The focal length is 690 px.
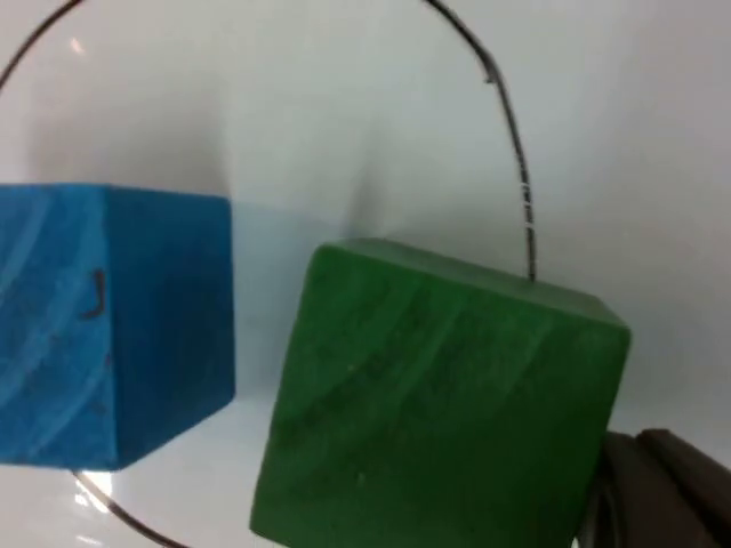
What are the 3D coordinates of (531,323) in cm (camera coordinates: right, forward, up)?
(2.5, 10.6, -0.5)

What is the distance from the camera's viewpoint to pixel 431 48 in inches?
5.96

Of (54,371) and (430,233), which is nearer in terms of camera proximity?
(54,371)

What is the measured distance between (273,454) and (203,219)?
59 mm

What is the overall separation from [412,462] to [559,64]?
0.294ft

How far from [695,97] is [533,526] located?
0.303 ft

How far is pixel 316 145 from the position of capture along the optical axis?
0.519ft

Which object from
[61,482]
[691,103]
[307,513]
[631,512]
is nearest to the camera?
[631,512]

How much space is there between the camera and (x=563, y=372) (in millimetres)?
105

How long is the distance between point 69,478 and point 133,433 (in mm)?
70

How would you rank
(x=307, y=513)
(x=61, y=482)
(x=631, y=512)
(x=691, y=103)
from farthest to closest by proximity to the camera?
(x=61, y=482) > (x=691, y=103) > (x=307, y=513) > (x=631, y=512)

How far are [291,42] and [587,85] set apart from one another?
0.07 m

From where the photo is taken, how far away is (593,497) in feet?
0.38

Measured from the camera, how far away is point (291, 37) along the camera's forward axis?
0.517 feet

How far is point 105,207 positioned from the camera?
11.6cm

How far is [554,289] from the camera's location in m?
0.14

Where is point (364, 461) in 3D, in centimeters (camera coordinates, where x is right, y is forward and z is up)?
(0.0, 11.0, -2.7)

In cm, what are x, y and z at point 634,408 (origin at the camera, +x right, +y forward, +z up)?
(5.7, 14.8, -2.4)

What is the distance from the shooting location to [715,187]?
5.59 inches

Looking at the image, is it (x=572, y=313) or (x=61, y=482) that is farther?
(x=61, y=482)

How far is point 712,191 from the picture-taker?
142 millimetres

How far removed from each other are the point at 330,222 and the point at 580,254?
0.181ft

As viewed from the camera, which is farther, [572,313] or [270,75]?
[270,75]
